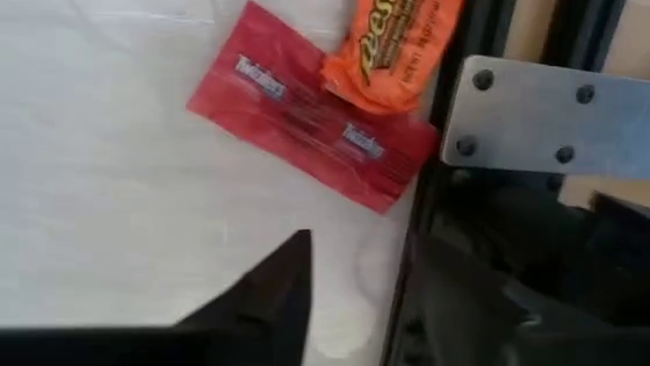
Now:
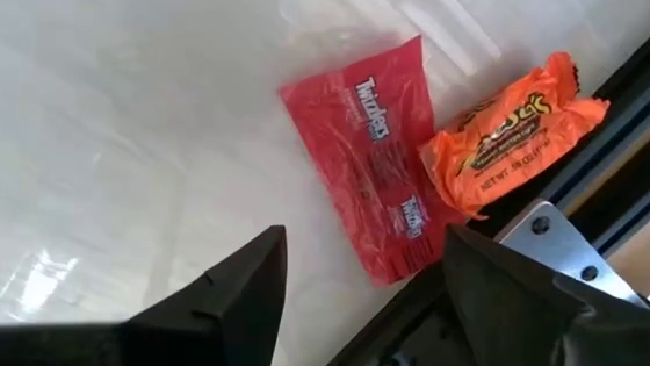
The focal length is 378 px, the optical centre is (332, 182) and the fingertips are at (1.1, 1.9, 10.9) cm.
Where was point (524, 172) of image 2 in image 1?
[434, 44]
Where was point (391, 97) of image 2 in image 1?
[268, 58]
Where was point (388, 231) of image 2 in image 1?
[351, 163]
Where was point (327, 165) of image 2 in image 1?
[263, 140]
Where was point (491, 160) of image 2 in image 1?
[394, 52]
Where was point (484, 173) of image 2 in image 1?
[397, 67]
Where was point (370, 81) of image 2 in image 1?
[242, 57]
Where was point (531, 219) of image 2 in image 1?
[469, 80]
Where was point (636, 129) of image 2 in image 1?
out of view
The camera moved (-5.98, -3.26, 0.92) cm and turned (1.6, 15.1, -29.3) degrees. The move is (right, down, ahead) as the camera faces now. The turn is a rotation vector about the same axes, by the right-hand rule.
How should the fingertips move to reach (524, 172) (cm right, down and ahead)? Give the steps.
Match in image 1: (434, 44)
Lens distortion: small
With the camera's turn undone = (434, 44) rotated by (-1.6, -15.1, 29.3) degrees = (384, 102)
Parallax in x = 384 - 524 = -140 px
Pixels from centre = 384 - 332 = 52 px
Depth = (focal length · move right - pixels from centre · move ahead) / parallax = (378 · (-5.98) - 52 · 0.92) / (-140) = (-2260.44 - 47.84) / (-140) = -2308.28 / (-140) = 16.5 cm
Right of the camera = (x - centre x) · depth / focal length = (524 - 332) · 16.5 / 378 = 8.4 cm
Down from the camera = (y - centre y) · depth / focal length = (172 - 182) · 16.5 / 378 = -0.4 cm
From the fingertips = (right, down, depth) - fingertips = (8.4, -0.4, 16.5) - (1.1, 1.9, 10.9) = (7.3, -2.3, 5.6) cm
Would the fingertips close on that exact spot? no
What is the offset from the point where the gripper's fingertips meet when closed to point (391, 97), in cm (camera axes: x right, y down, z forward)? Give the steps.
Match in image 1: (268, 58)
Lens distortion: small
With the camera's turn undone = (268, 58) rotated by (-1.6, -15.1, 29.3) degrees = (237, 21)
Parallax in x = 237 - 391 = -154 px
Pixels from centre = 237 - 332 = -95 px
Depth = (focal length · move right - pixels from centre · move ahead) / parallax = (378 · (-5.98) - (-95) · 0.92) / (-154) = (-2260.44 - (-87.4)) / (-154) = -2173.04 / (-154) = 14.1 cm
Right of the camera = (x - centre x) · depth / focal length = (391 - 332) · 14.1 / 378 = 2.2 cm
Down from the camera = (y - centre y) · depth / focal length = (97 - 182) · 14.1 / 378 = -3.2 cm
From the fingertips = (right, down, depth) - fingertips = (2.2, -3.2, 14.1) - (1.1, 1.9, 10.9) = (1.1, -5.1, 3.2) cm
Would the fingertips close on that exact spot? no
